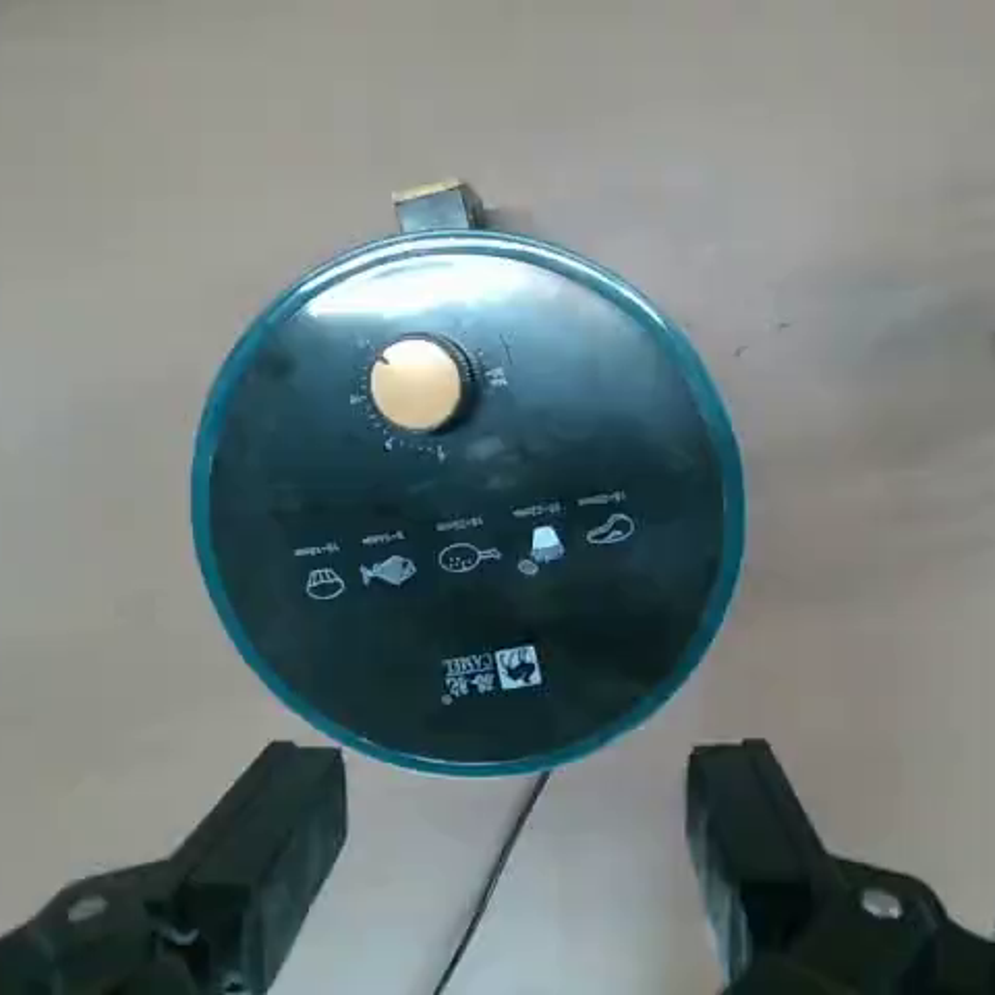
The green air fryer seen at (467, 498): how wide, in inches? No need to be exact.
~8 inches

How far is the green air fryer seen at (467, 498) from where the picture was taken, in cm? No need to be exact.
~30 centimetres

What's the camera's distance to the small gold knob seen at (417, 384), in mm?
~271 millimetres

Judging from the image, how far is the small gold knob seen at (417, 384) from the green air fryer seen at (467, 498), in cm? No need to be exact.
~5 centimetres

